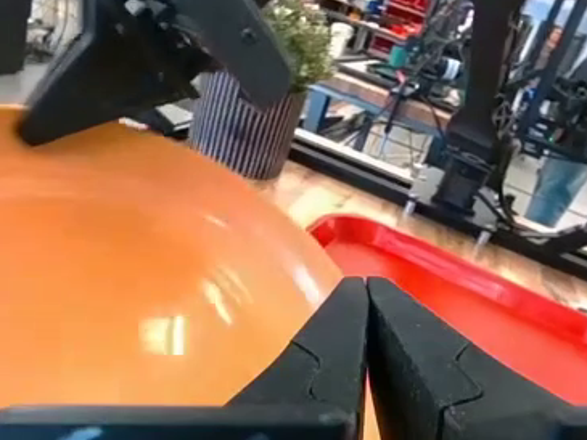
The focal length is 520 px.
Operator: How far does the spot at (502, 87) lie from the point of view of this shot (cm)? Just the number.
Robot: 58.3
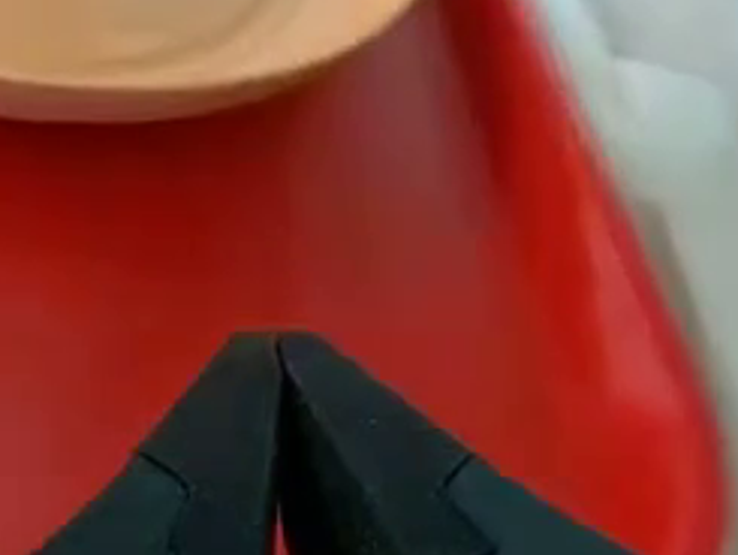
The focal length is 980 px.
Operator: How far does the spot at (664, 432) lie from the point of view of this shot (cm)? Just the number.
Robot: 21.6
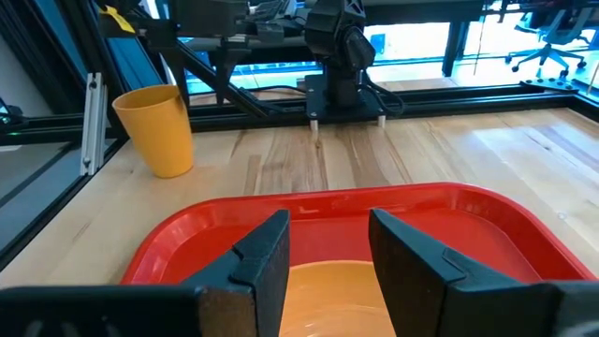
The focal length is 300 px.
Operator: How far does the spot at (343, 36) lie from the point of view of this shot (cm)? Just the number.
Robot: 41.4
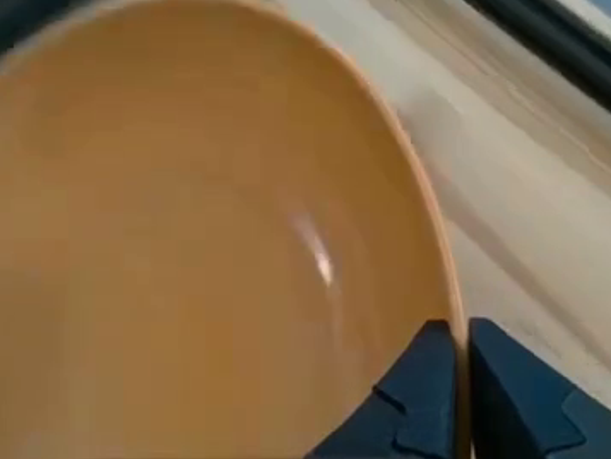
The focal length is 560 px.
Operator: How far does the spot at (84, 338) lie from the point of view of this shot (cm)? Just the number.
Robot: 18.4
